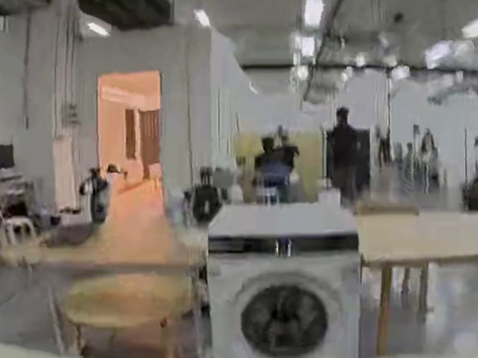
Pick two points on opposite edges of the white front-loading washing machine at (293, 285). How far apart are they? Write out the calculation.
Physical size ≈ 58.1 cm
Opposite edges: (208, 288), (360, 284)
Apparent size = sqrt((360 - 208)^2 + (288 - 284)^2) = 152 px
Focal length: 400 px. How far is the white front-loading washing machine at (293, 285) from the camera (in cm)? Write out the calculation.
Depth = focal length * physical size / apparent size = 400 * 58.1 / 152 = 152.9 cm
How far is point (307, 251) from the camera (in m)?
1.49
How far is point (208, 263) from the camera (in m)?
1.48
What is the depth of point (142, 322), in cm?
160.3
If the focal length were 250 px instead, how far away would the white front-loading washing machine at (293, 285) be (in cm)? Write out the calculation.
Depth = focal length * physical size / apparent size = 250 * 58.1 / 152 = 95.6 cm
